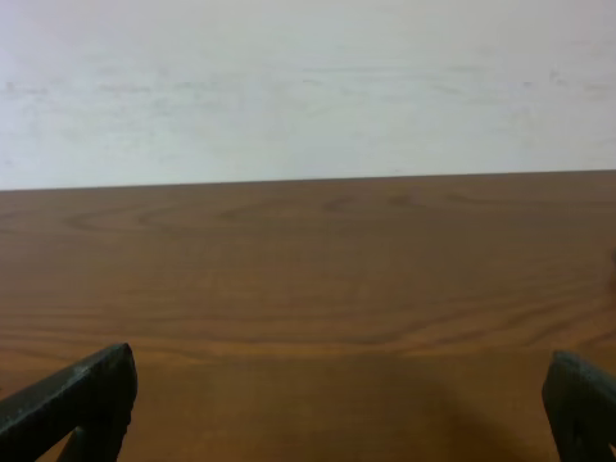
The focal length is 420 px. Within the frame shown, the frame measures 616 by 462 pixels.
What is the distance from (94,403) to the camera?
0.082 meters

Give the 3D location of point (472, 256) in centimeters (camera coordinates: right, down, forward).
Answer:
(17.3, 2.6, 42.4)

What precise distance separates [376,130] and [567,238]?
278mm

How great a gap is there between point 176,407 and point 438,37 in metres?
0.497

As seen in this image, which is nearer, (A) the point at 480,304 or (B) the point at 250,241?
(A) the point at 480,304

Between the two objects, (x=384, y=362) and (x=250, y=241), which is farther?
(x=250, y=241)

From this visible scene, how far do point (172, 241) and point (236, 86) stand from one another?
0.221 meters

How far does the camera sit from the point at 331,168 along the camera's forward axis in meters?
0.608

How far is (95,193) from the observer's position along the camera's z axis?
624 mm

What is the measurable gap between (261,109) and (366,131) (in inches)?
5.79

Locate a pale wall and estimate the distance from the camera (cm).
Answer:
(318,78), 54.5 cm

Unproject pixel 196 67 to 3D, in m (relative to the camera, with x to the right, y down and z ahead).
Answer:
(-0.141, -0.210, 0.545)

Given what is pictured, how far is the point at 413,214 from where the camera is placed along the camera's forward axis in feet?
1.671

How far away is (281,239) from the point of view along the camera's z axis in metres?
0.481

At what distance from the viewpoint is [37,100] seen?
0.578 metres

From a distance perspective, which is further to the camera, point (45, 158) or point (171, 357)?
point (45, 158)

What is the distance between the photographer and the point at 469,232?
465mm

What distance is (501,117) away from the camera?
0.557m
